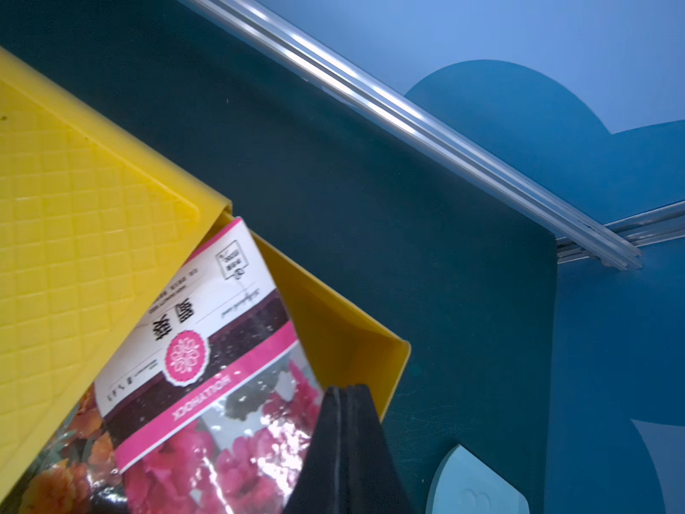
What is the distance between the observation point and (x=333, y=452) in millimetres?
76

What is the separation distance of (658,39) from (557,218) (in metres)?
0.24

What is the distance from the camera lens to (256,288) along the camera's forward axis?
160 mm

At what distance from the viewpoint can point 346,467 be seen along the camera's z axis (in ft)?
0.23

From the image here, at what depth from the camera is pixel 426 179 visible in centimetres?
49.5

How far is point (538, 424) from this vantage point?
45.9cm

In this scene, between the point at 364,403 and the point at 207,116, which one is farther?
the point at 207,116

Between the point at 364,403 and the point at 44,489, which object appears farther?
the point at 44,489

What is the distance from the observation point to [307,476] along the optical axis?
69 millimetres

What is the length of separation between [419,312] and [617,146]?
0.33 m

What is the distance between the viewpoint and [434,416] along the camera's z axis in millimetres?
401

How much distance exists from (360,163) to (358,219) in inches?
3.55

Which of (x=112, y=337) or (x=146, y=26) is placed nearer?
(x=112, y=337)

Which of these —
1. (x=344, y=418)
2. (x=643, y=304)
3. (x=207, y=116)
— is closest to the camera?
(x=344, y=418)

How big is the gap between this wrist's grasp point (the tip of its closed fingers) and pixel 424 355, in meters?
0.35

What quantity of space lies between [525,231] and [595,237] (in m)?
0.10

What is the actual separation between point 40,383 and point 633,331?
62.2 centimetres

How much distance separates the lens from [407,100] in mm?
421

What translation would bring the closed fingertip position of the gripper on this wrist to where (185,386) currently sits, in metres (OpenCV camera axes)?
(-0.085, 0.016, 0.055)

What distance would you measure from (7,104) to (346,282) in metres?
0.33

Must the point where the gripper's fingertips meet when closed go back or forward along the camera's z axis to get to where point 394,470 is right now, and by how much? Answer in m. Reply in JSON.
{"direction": "back", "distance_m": 0.025}

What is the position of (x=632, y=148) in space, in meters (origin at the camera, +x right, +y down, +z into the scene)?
(0.381, -0.133, 0.383)

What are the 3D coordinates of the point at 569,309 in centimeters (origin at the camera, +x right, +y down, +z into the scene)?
(39.4, 8.5, 51.7)

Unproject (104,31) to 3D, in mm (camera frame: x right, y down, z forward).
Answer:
(-323, -284, 366)

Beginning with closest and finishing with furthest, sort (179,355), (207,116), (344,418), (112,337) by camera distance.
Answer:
(344,418) → (112,337) → (179,355) → (207,116)

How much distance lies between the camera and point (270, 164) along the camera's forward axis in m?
0.40

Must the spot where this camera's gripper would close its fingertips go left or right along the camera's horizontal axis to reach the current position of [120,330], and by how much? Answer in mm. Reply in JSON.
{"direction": "left", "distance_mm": 102}
